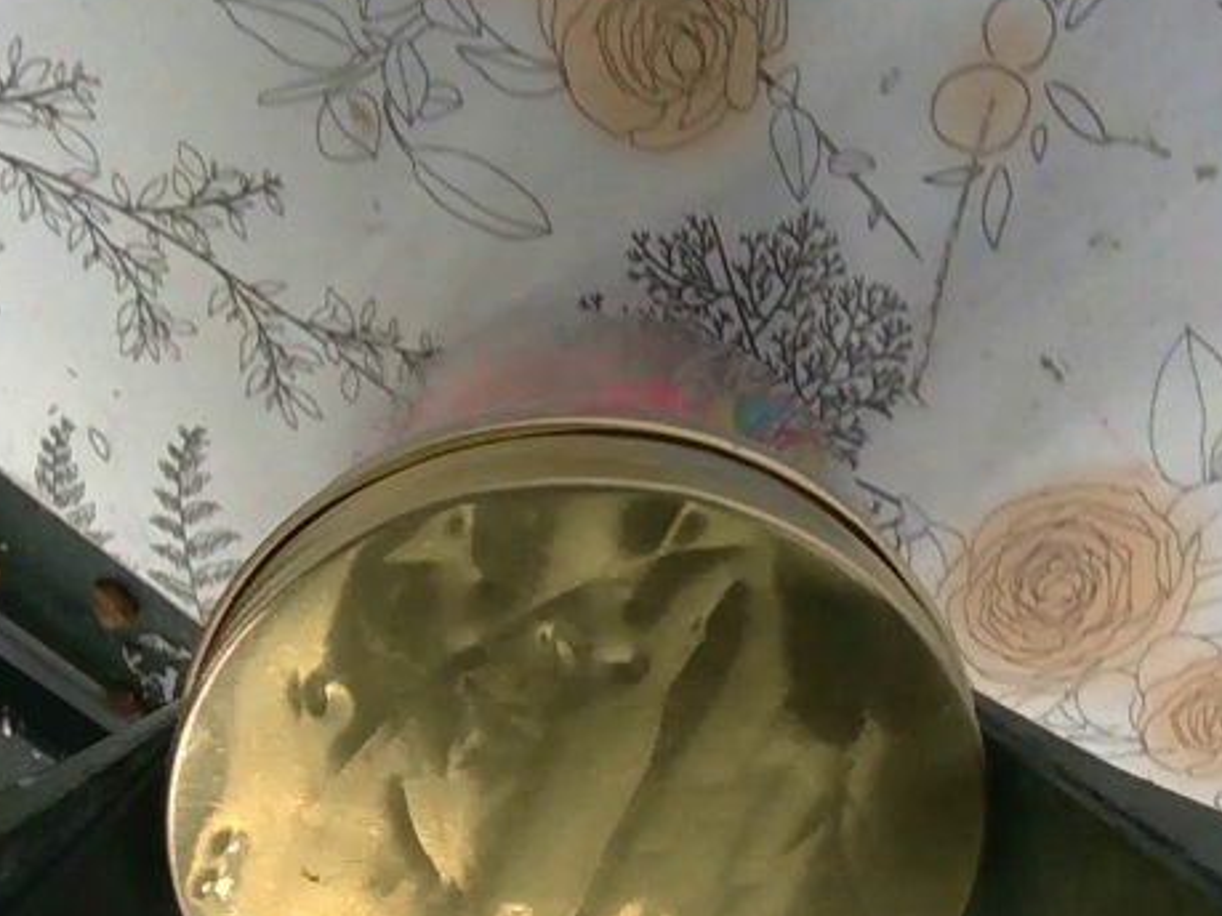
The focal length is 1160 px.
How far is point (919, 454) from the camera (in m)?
0.174
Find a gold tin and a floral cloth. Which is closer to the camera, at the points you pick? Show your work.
Gold tin: pixel (579, 789), depth ≈ 11.1 cm
Floral cloth: pixel (1183, 211), depth ≈ 15.5 cm
Depths: 11.1 < 15.5
Answer: gold tin
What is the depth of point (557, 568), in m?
0.102
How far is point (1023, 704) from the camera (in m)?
0.198
